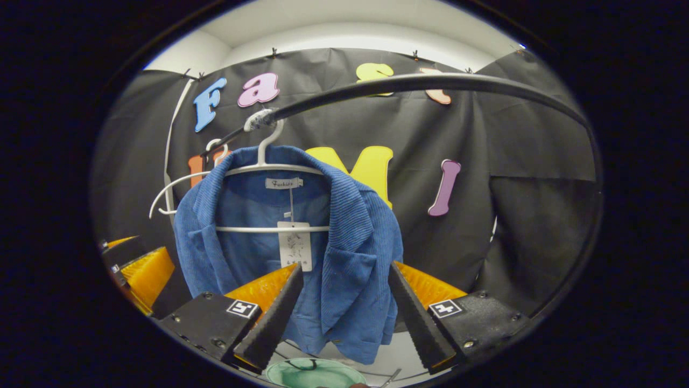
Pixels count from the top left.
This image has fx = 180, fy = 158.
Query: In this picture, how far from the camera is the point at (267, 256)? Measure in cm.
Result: 25.8
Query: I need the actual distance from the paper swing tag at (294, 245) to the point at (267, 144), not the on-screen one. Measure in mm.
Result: 171
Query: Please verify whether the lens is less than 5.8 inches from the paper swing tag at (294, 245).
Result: no
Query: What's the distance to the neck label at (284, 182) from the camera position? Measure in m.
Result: 0.225
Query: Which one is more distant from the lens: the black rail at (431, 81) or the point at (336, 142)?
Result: point at (336, 142)
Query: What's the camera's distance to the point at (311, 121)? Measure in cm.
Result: 61.8
